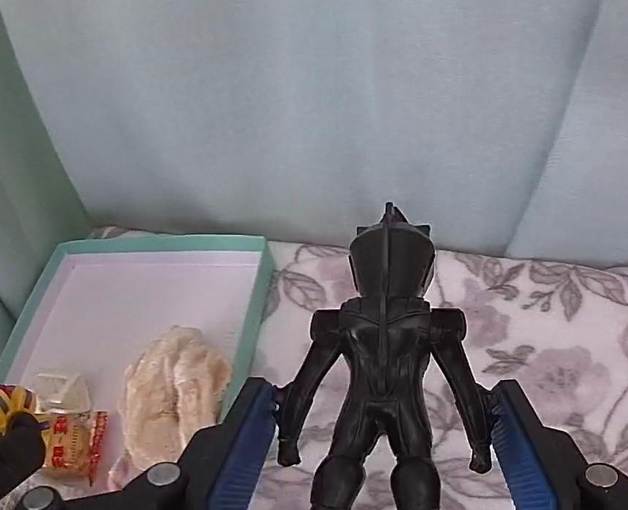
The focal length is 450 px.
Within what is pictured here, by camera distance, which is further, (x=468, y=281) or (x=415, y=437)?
(x=468, y=281)

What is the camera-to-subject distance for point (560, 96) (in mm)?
205

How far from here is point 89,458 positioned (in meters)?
0.261

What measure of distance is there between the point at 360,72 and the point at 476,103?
0.067m

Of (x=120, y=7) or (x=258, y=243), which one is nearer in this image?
(x=120, y=7)

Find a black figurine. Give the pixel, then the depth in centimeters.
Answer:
(384, 382), 11.3 centimeters

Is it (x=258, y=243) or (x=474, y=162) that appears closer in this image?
(x=474, y=162)

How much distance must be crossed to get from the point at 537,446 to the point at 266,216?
30.1 cm

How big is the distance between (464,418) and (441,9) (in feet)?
0.601

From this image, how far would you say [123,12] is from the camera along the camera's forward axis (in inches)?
9.01

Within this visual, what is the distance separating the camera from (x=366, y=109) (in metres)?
0.257

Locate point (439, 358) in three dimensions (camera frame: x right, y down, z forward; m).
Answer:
(0.033, 0.028, 0.115)

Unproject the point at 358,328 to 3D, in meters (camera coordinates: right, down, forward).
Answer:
(0.012, 0.020, 0.120)

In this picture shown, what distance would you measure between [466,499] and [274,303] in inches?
7.78

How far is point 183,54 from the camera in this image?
25.2 centimetres

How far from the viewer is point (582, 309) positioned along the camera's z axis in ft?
0.919

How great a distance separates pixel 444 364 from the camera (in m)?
0.114

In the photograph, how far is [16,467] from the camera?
0.439 ft
